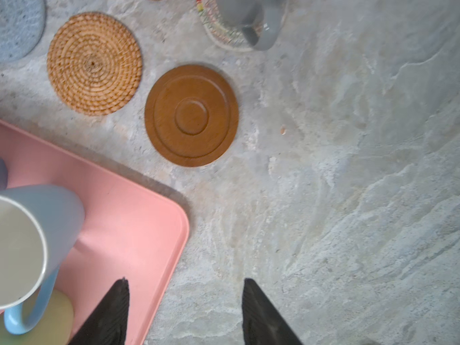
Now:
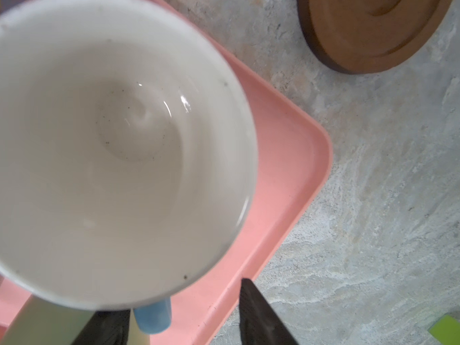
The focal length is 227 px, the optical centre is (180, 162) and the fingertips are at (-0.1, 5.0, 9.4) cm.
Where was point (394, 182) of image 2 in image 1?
[255, 231]
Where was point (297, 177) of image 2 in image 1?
[174, 235]
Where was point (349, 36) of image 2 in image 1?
[180, 148]
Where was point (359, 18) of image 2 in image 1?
[183, 137]
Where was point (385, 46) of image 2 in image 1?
[206, 149]
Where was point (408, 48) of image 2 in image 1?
[220, 148]
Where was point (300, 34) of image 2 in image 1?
[154, 150]
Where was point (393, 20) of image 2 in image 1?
[206, 134]
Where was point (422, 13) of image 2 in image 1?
[224, 128]
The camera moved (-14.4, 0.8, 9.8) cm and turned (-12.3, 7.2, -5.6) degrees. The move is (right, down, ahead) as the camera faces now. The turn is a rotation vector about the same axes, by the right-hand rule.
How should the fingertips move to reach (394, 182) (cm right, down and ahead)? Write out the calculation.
Same point in image 1: (255, 231)
Lens distortion: small
Without the rotation = (255, 231) rotated by (12.3, -7.2, 5.6) degrees = (218, 184)
Shift in x = 218 − 394 = -176 px
Pixels from centre = 218 − 180 = 38 px
Depth = (focal length × move right − pixels from centre × move ahead) / shift = (227 × (-14.4) − 38 × 9.8) / (-176) = (-3268.8 − 372.4) / (-176) = -3641.2 / (-176) = 20.7 cm
Right of the camera ≈ 19.6 cm
Down from the camera ≈ 1.6 cm
From the fingertips = (right, down, depth) − fingertips = (19.6, 1.6, 20.7) − (-0.1, 5.0, 9.4) = (19.7, -3.4, 11.3) cm
Is that point where the fingertips would close? no
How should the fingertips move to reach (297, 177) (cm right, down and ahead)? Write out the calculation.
Same point in image 1: (174, 235)
Lens distortion: small
Without the rotation = (174, 235) rotated by (12.3, -7.2, 5.6) degrees = (141, 182)
Shift in x = 141 − 297 = -156 px
Pixels from centre = 141 − 180 = -39 px
Depth = (focal length × move right − pixels from centre × move ahead) / shift = (227 × (-14.4) − (-39) × 9.8) / (-156) = (-3268.8 − (-382.2)) / (-156) = -2886.6 / (-156) = 18.5 cm
Right of the camera = (x − centre x) × depth / focal length = (297 − 180) × 18.5 / 227 = 9.5 cm
Down from the camera = (y − centre y) × depth / focal length = (177 − 162) × 18.5 / 227 = 1.2 cm
From the fingertips = (right, down, depth) − fingertips = (9.5, 1.2, 18.5) − (-0.1, 5.0, 9.4) = (9.6, -3.8, 9.1) cm
Is that point where the fingertips would close? no
